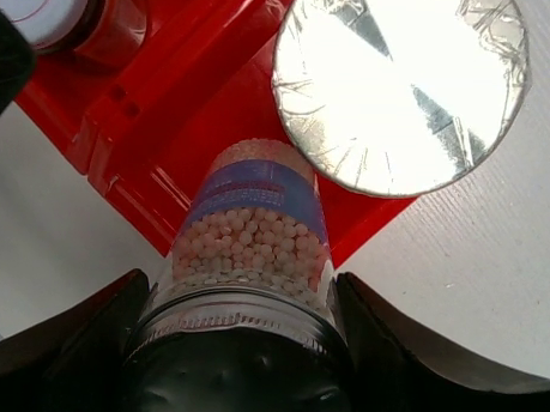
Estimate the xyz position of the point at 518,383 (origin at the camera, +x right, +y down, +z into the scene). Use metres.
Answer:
(0.032, 0.023, 0.060)

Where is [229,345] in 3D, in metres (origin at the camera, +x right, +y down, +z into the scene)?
(-0.009, 0.028, 0.093)

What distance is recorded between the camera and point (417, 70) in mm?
127

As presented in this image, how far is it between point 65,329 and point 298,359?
47 millimetres

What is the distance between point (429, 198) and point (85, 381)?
0.239 m

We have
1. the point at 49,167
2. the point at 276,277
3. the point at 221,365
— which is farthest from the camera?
the point at 49,167

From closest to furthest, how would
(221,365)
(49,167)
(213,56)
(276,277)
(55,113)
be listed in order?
(221,365), (276,277), (213,56), (55,113), (49,167)

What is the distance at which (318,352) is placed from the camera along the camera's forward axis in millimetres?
95

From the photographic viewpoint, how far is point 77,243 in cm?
29.8

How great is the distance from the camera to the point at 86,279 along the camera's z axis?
301mm

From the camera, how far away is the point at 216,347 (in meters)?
0.093

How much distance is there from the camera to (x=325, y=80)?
0.129 meters

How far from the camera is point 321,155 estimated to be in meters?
0.130

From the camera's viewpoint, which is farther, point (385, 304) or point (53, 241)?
point (53, 241)

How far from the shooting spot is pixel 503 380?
6.5cm

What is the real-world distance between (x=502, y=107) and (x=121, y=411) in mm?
122

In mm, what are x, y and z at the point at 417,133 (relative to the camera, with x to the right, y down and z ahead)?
(38, -20, 129)

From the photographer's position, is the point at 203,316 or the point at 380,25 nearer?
the point at 203,316

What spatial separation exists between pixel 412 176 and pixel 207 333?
72 mm

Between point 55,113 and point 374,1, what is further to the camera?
point 55,113

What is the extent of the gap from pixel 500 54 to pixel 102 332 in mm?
121

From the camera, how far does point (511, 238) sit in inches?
11.37

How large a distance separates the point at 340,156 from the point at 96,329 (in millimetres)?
76
